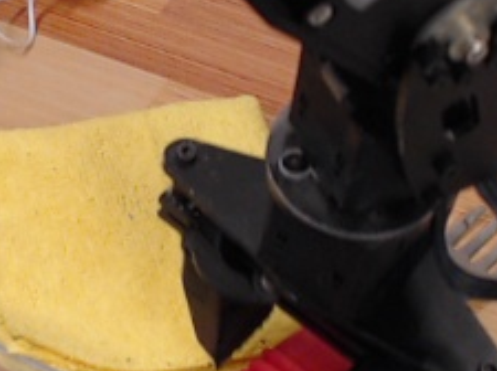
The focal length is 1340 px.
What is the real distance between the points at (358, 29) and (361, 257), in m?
0.09
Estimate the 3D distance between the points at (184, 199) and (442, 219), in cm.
6.7
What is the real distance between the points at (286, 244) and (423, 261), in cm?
3.8
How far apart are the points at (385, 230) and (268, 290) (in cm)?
7.5
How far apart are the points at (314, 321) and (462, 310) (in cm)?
4.0
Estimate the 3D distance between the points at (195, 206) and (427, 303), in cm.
6.8
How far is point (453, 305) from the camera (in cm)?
32.1
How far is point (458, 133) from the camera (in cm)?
25.6
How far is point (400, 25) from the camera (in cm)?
22.1
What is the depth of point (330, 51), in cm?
22.1
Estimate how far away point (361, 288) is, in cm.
30.5
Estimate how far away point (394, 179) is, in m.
0.28
